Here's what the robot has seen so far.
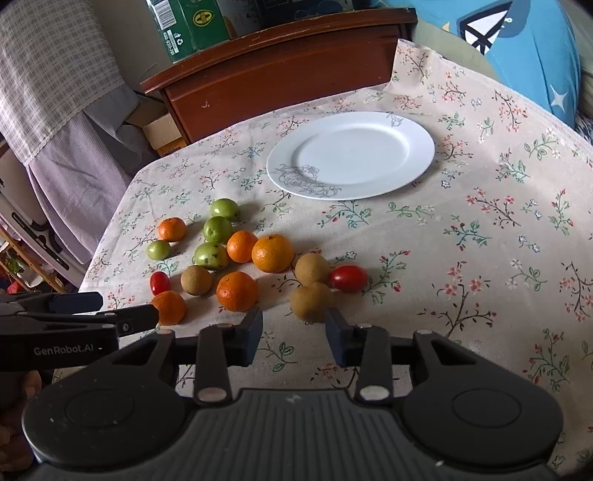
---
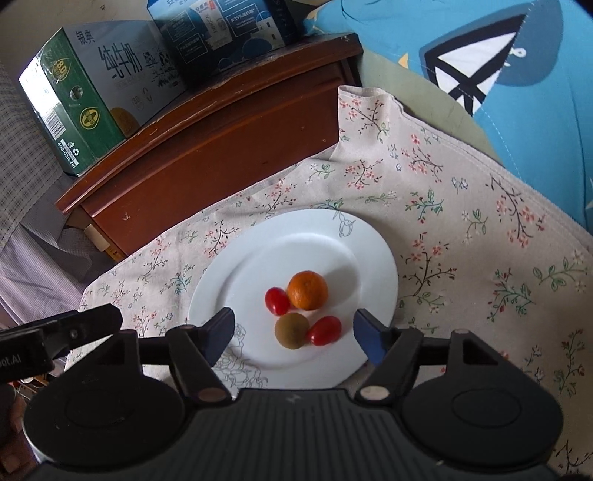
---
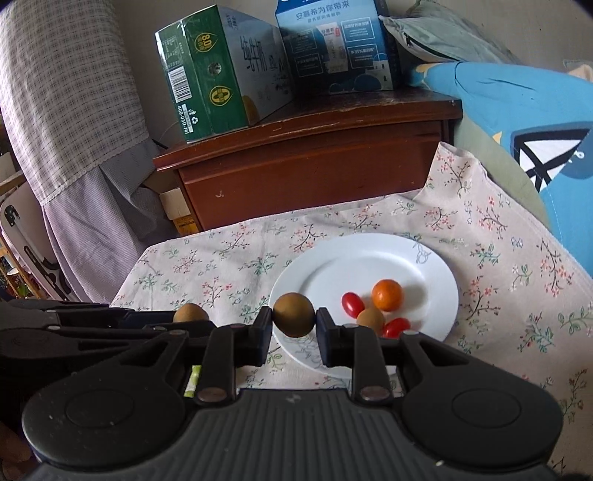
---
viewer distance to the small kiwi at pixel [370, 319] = 241 mm.
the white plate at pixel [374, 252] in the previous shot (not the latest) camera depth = 236 mm.
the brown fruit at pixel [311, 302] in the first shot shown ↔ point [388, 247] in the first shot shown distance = 85 mm.
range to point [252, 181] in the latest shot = 432 mm.
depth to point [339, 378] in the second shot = 176 mm.
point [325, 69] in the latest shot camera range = 511 mm.
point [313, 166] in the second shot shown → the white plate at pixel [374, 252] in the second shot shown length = 175 mm.
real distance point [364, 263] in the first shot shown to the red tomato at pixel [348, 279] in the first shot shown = 30 mm.
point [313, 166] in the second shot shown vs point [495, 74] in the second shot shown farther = Point [313, 166] in the second shot shown.
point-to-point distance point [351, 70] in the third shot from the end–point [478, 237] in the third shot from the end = 374 mm.
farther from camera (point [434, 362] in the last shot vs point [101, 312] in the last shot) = Point [101, 312] in the last shot.
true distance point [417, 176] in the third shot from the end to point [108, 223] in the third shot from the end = 725 mm.
